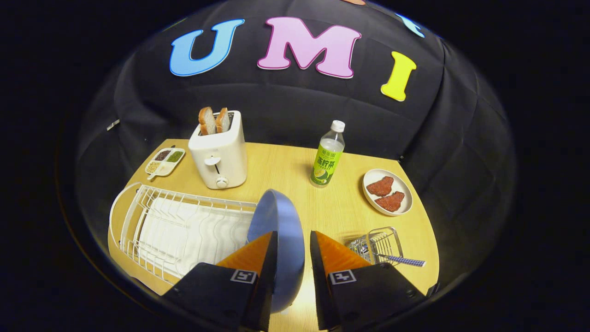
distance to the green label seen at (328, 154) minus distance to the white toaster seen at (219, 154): 5.5 cm
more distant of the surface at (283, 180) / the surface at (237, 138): The surface at (283, 180)
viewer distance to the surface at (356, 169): 50.4 cm
